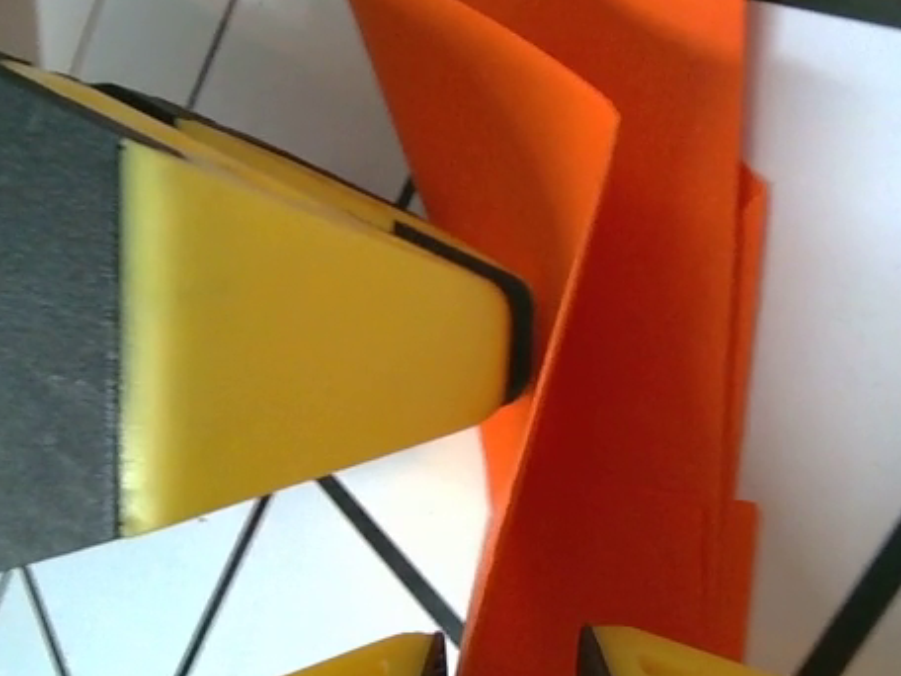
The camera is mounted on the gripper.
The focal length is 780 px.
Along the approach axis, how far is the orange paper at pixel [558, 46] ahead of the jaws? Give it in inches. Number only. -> 2.6
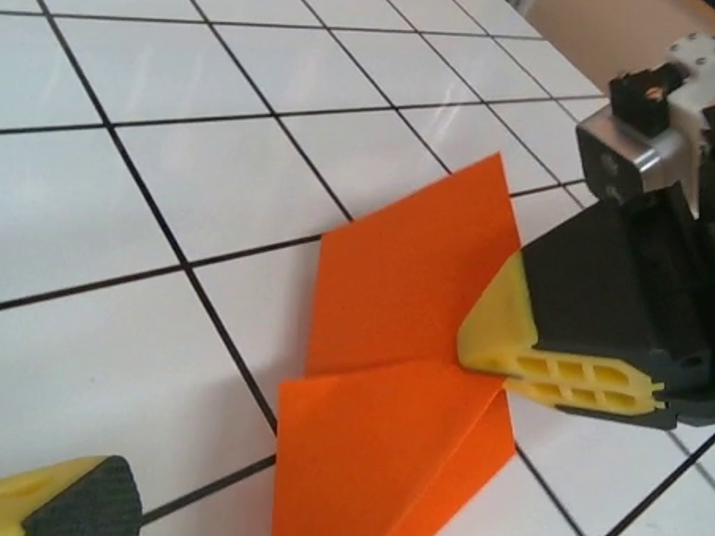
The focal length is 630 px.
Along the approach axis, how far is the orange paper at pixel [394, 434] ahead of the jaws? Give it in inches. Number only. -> 3.5
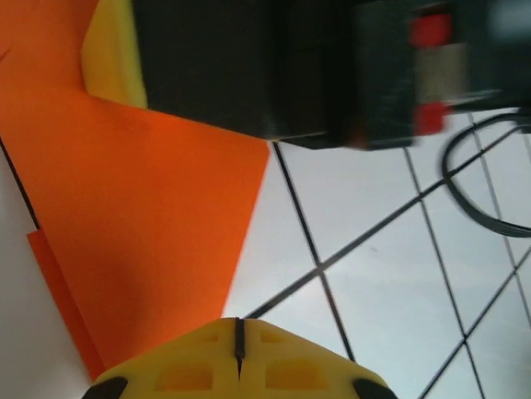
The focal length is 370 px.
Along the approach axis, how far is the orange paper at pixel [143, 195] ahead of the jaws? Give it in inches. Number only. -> 1.8
